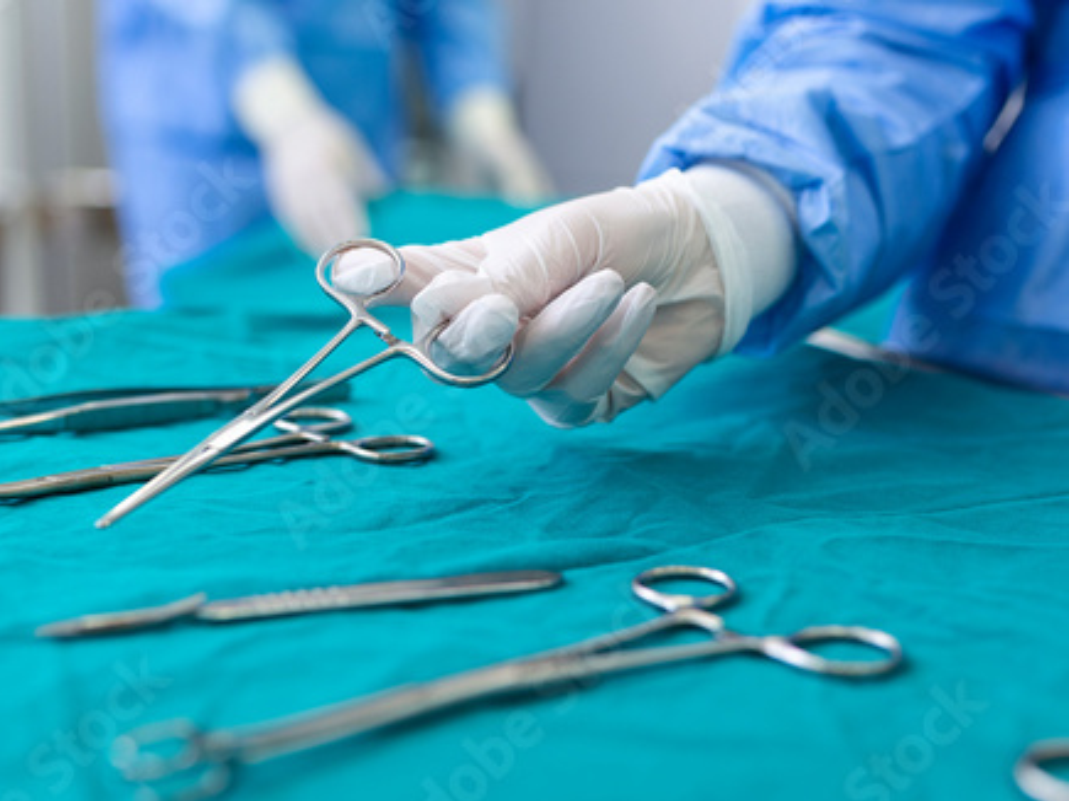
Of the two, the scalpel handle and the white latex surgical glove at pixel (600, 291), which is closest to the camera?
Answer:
scalpel handle
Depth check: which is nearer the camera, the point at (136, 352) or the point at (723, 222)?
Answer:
point at (723, 222)
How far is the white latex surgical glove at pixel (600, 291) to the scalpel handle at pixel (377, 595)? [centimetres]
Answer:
14.3
